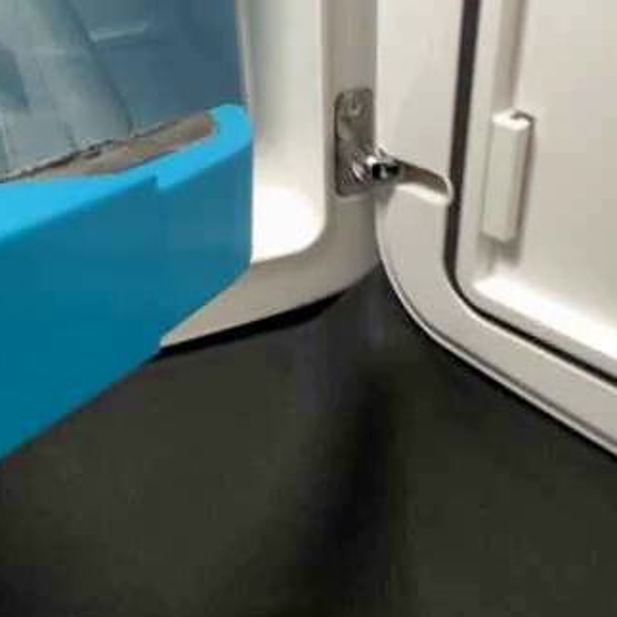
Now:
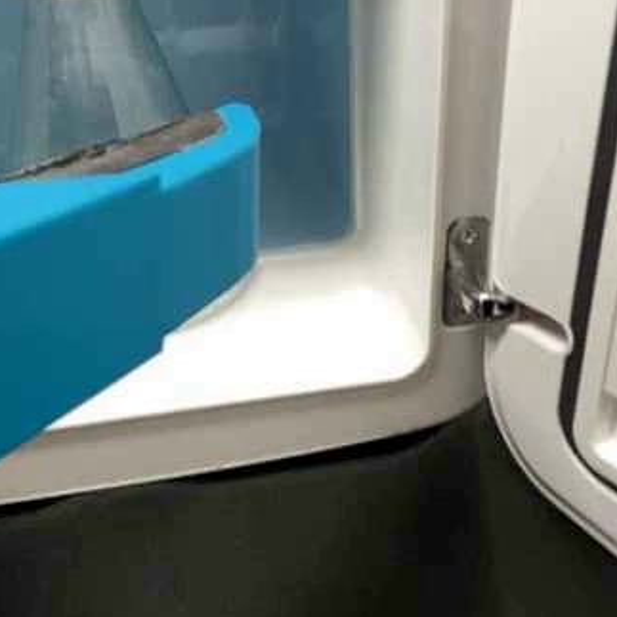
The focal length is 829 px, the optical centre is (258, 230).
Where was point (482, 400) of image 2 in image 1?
[375, 263]
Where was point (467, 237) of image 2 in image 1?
[353, 109]
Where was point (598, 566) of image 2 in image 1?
[486, 395]
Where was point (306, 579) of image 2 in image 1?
[227, 438]
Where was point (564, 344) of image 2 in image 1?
[445, 196]
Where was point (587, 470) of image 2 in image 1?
[472, 310]
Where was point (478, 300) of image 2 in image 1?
[367, 165]
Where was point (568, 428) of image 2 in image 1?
[452, 274]
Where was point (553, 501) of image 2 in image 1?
[444, 346]
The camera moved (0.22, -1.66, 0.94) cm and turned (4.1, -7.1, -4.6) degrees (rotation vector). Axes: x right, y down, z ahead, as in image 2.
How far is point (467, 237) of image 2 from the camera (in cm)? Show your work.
Match in image 1: (353, 109)
Lens distortion: small
Without the rotation = (353, 109) rotated by (-4.1, 7.1, 4.6) degrees = (465, 179)
Parallax in y = 179 - 237 = -58 px
Pixels from centre = 179 - 230 = -51 px
Depth = (focal length × move down - pixels from centre × move ahead) / parallax = (829 × (-1.66) - (-51) × 0.94) / (-58) = (-1376.14 - (-47.94)) / (-58) = -1328.2 / (-58) = 22.9 cm
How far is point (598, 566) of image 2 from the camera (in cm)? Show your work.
Match in image 1: (486, 395)
Lens distortion: small
Without the rotation = (486, 395) rotated by (-4.1, 7.1, 4.6) degrees = (589, 490)
Parallax in y = 490 - 566 = -76 px
Pixels from centre = 490 - 230 = 260 px
Depth = (focal length × move down - pixels from centre × move ahead) / parallax = (829 × (-1.66) - 260 × 0.94) / (-76) = (-1376.14 - 244.4) / (-76) = -1620.54 / (-76) = 21.3 cm
